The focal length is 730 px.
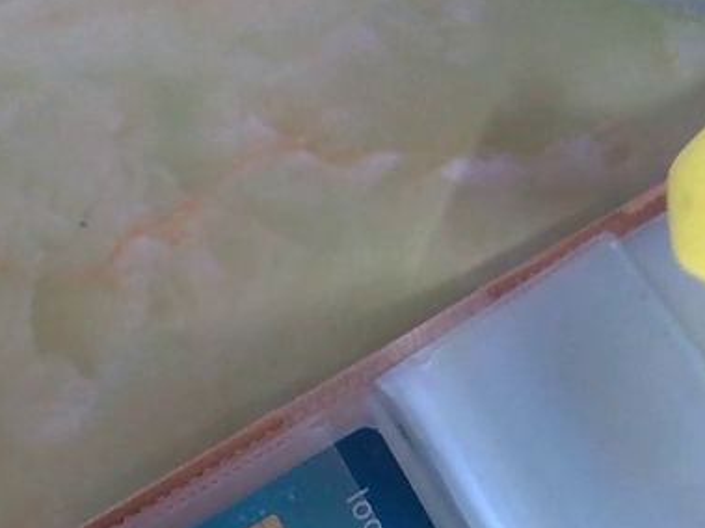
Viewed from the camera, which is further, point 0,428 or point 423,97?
point 423,97

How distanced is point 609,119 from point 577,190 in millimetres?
18

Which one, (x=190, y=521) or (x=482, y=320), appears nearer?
(x=190, y=521)

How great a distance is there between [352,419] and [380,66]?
0.237 ft

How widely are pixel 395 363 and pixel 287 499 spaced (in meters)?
0.032

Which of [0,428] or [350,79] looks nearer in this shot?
[0,428]

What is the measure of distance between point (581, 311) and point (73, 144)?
103 mm

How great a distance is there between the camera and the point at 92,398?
0.415 ft

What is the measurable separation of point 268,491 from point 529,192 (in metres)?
0.078

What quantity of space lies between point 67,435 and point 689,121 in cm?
14.1

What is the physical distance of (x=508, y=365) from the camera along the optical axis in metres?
0.138

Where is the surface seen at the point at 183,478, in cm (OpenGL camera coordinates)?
(-3.0, -3.8, -12.5)

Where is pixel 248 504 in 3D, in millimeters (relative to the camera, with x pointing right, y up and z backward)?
(-18, -41, -120)

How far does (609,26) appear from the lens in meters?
0.164

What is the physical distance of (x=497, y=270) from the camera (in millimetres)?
145

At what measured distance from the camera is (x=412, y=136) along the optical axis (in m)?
0.150

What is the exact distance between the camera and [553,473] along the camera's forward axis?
131mm

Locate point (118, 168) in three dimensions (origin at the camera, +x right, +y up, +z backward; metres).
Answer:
(-0.044, 0.018, -0.138)

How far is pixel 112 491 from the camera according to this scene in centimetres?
12.3

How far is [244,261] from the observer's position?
13.8 cm

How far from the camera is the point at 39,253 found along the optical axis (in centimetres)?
13.2
